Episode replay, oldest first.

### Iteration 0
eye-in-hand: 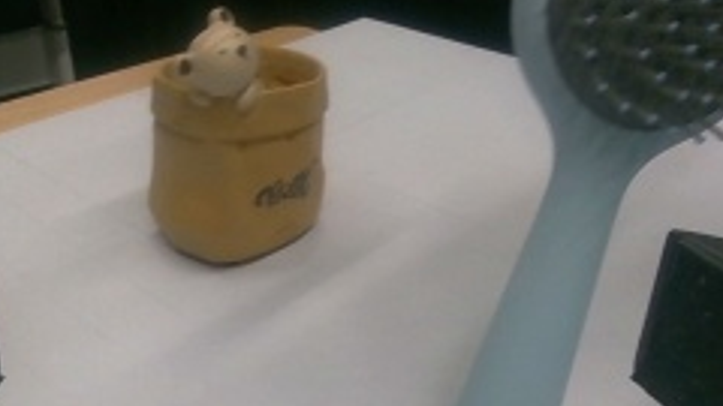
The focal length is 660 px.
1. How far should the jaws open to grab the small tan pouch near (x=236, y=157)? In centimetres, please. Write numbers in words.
Seven centimetres.
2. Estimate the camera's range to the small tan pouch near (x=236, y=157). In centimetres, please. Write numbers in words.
Twenty-seven centimetres.

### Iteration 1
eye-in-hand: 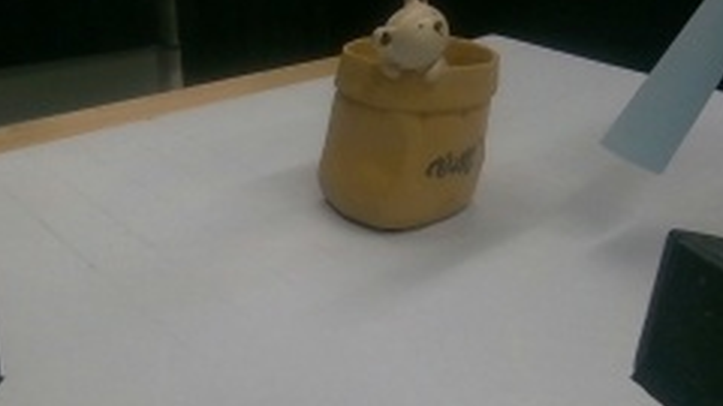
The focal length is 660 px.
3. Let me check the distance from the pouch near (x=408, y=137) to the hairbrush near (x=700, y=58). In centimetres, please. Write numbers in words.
Thirteen centimetres.
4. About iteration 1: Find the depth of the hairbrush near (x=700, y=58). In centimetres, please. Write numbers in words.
Twenty-eight centimetres.
